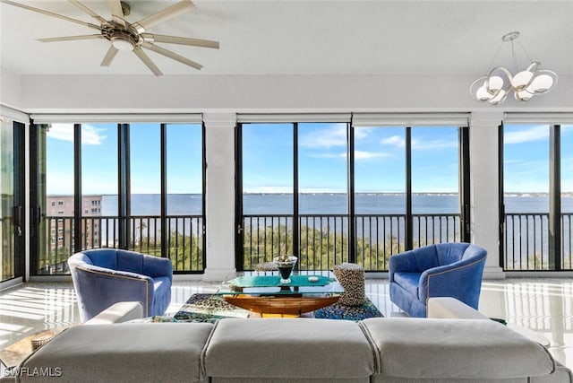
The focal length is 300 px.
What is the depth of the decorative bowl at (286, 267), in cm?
296.5
